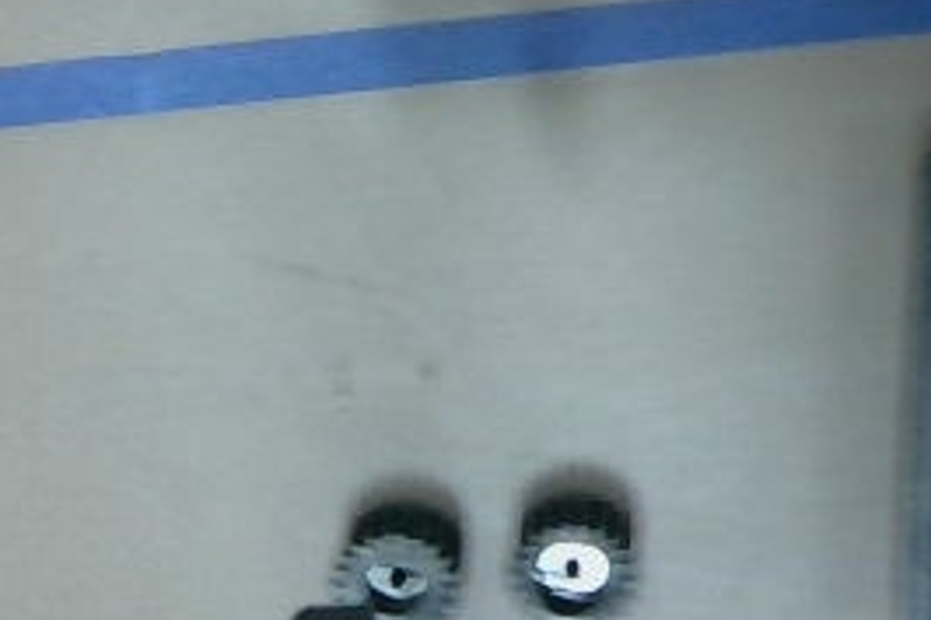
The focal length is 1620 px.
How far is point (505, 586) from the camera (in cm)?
28.1
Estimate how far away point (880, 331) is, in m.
0.269
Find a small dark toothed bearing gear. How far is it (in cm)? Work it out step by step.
Pixel: (575, 544)
Opposite edges: (516, 563), (635, 563)
Apparent size = 635 - 516 = 119 px
Actual size ≈ 2.0 cm
Depth = focal length × actual size / apparent size = 1620 × 2.0 / 119 = 27.2 cm
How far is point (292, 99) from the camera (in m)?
0.256
